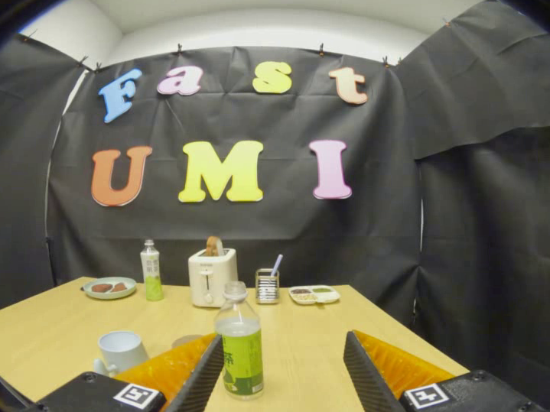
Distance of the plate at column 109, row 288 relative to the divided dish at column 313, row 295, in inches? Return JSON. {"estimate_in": 28.2}
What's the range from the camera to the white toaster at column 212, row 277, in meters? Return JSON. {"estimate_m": 0.650}
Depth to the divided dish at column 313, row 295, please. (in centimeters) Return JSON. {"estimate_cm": 72.9}
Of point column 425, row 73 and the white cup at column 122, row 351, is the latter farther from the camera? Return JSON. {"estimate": false}
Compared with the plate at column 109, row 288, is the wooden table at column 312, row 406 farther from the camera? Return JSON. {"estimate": false}
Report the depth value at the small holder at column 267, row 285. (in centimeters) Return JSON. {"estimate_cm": 72.9}
